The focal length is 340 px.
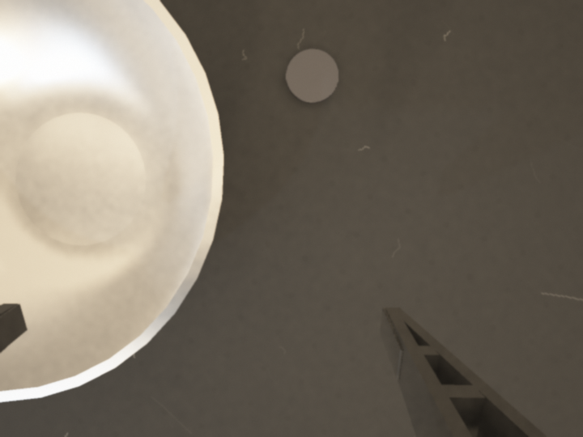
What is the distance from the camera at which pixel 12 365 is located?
11.0cm

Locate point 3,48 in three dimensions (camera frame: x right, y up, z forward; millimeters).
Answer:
(-108, 63, 127)

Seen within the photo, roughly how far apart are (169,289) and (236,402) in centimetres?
6.7

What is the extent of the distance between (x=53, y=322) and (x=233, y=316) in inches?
2.62

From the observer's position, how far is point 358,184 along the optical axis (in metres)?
0.14

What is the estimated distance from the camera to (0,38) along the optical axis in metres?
0.12

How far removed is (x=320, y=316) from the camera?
0.14 metres

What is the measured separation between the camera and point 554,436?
5.61 inches

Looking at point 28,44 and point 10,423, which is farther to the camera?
point 10,423

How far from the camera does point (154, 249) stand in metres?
0.14

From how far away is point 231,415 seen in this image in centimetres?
14.6

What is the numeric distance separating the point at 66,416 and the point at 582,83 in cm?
25.9

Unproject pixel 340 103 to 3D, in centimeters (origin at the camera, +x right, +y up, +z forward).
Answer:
(2.0, 4.8, 14.1)

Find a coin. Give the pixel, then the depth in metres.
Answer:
(312, 76), 0.139 metres

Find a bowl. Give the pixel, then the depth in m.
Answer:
(99, 183), 0.140 m

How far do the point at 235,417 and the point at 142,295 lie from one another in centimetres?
6.9

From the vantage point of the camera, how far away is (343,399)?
14.4 cm
